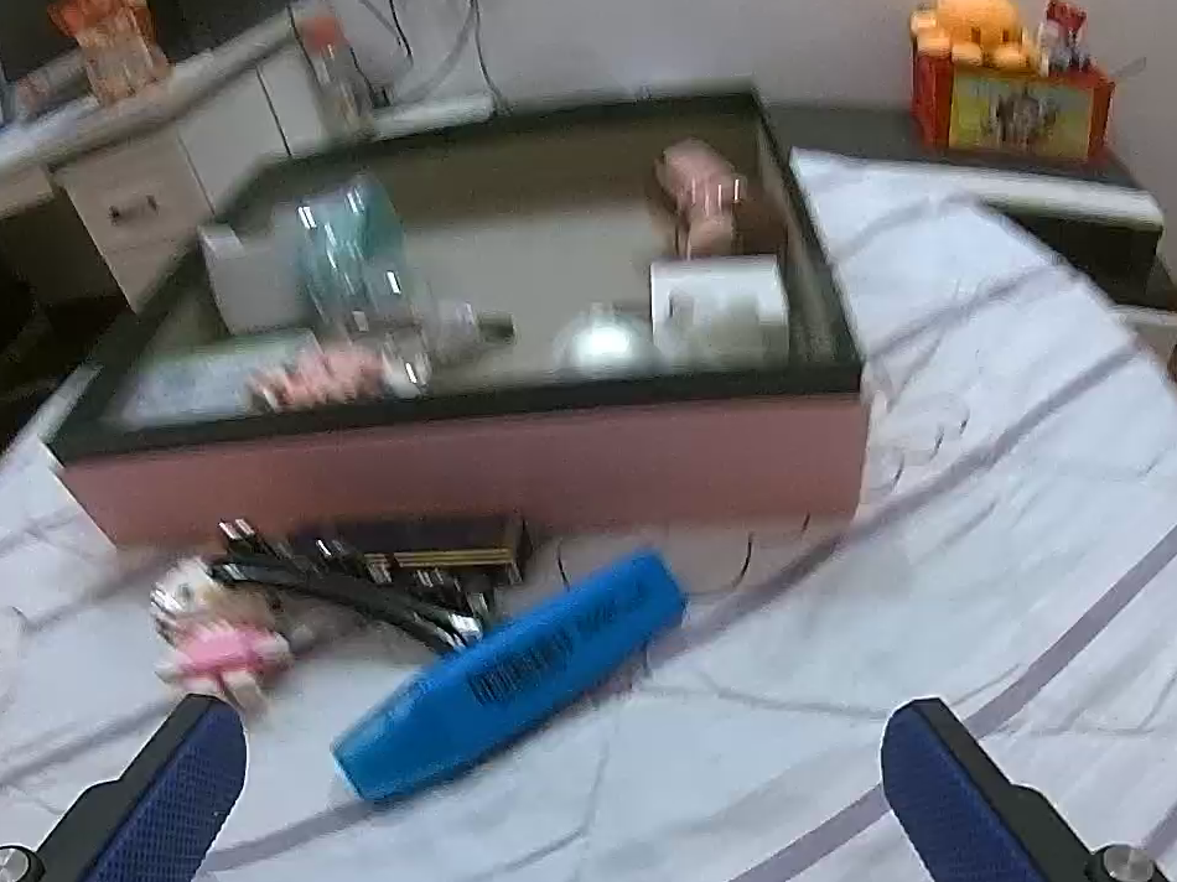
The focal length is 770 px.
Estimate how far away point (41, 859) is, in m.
0.063
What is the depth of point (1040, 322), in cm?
26.2
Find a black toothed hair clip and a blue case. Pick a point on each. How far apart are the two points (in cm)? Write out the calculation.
Black toothed hair clip: at (351, 584), depth ~ 21.4 cm
Blue case: at (518, 676), depth ~ 19.1 cm
Offset in the image plane ~ 5.4 cm
Depth offset = 21.4 - 19.1 = 2.3 cm
Distance = sqrt(offset in the image plane**2 + depth offset**2) = sqrt(5.4**2 + 2.3**2) = 5.9 cm
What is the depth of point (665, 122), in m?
0.354
